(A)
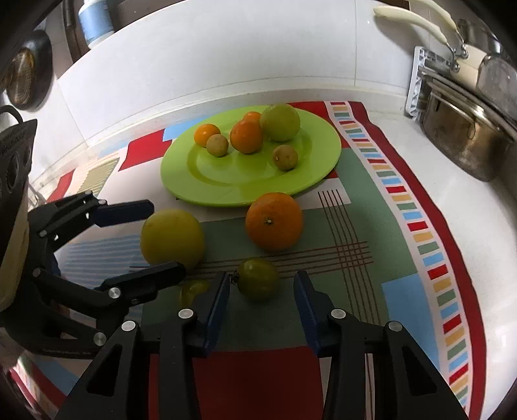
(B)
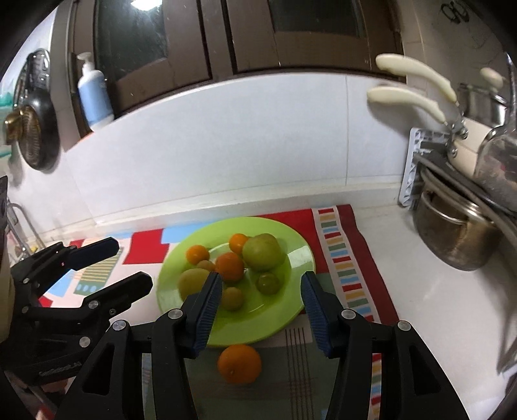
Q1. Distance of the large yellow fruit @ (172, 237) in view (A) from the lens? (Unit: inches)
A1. Its depth is about 5 in.

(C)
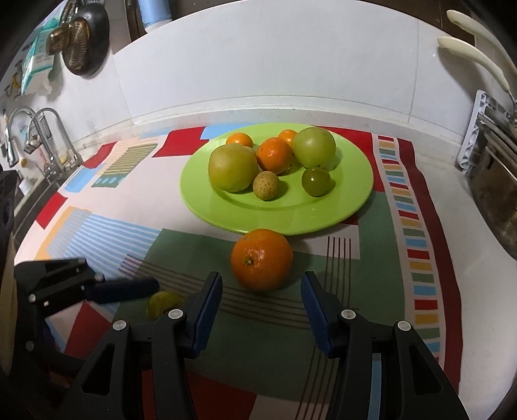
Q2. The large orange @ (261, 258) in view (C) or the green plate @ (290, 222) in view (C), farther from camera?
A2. The green plate is further away.

